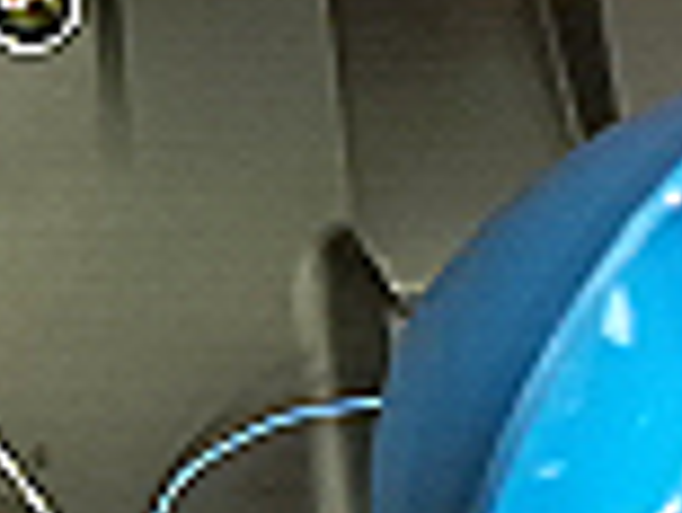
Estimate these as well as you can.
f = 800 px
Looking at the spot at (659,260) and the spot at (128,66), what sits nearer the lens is the spot at (659,260).
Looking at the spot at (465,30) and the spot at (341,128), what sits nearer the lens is the spot at (341,128).
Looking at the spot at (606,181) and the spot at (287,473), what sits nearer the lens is the spot at (606,181).
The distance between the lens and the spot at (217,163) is 427 millimeters.
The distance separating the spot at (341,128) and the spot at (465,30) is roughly 141 millimeters.
